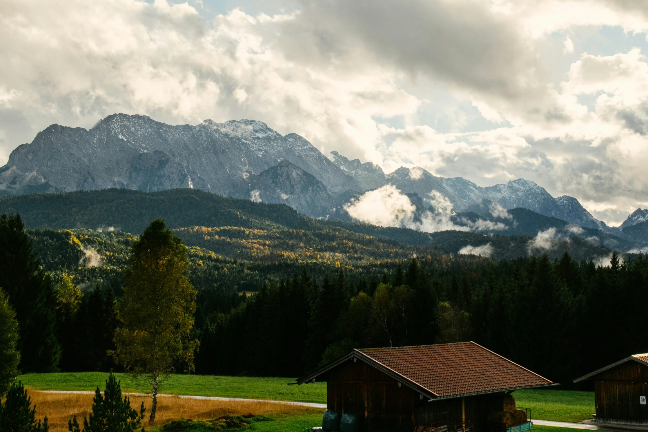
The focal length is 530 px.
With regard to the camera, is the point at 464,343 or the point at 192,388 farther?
the point at 192,388

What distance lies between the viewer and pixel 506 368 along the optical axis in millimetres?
32838

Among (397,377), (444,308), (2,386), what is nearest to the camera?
(397,377)

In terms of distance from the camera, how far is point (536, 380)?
32304 mm

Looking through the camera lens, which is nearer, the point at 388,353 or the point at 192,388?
the point at 388,353

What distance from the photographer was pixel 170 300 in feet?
114

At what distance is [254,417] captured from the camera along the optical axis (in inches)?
1414

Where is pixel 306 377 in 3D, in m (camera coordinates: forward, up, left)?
(31.00, -9.43, 1.01)

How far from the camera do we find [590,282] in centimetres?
6946

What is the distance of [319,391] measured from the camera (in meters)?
55.9

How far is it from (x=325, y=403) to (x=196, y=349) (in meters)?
13.8

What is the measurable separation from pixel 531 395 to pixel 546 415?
1823cm

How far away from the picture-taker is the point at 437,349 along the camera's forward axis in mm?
32438

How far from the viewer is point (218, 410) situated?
125 ft

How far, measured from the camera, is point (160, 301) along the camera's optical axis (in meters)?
34.3

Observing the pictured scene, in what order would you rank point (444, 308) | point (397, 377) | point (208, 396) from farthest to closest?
point (444, 308), point (208, 396), point (397, 377)

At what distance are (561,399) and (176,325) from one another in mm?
38812

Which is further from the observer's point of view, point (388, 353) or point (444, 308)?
point (444, 308)

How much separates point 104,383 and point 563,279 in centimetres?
6107

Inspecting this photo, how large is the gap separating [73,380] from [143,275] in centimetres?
2750

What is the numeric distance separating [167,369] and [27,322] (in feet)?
102

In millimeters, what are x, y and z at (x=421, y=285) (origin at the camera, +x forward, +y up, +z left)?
(75898, -9958, -13920)

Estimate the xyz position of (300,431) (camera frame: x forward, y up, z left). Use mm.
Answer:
(32017, -12998, 1431)
